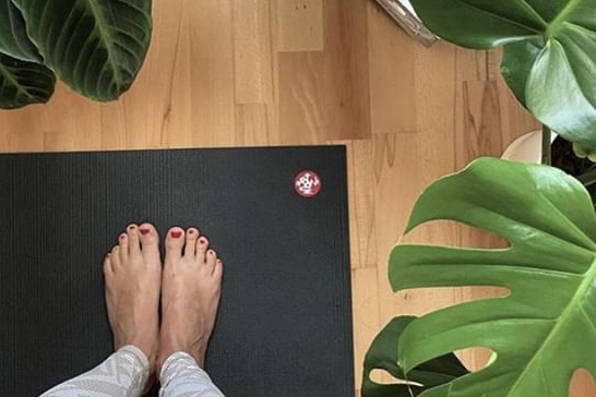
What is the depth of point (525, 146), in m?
1.23
